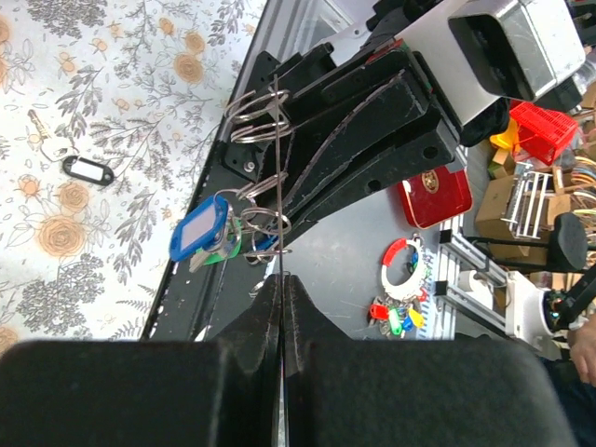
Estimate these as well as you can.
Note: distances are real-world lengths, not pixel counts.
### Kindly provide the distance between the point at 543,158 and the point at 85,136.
135.2 inches

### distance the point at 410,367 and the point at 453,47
7.5 inches

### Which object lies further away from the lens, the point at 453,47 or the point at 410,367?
the point at 453,47

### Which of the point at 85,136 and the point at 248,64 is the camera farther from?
the point at 248,64

